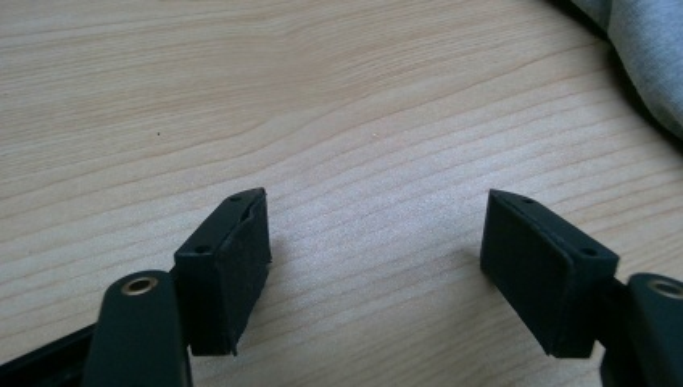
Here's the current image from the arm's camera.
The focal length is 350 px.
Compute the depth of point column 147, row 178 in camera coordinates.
12.2cm
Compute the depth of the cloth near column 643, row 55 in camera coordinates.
12.7cm
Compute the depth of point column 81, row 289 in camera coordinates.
10.2cm
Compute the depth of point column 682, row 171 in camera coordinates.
12.3cm
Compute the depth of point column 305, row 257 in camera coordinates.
10.7cm
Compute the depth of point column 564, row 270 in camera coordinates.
6.2cm
